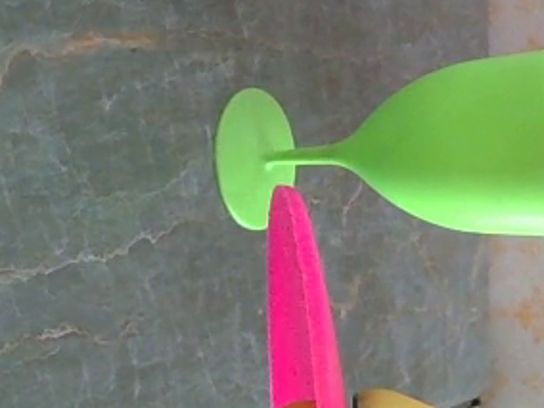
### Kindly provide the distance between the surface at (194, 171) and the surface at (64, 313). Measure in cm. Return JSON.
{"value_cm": 10}

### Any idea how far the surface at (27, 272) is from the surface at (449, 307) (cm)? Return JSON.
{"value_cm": 46}

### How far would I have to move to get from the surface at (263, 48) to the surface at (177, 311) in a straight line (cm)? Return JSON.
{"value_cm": 15}

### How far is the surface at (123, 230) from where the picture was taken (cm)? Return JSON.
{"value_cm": 32}

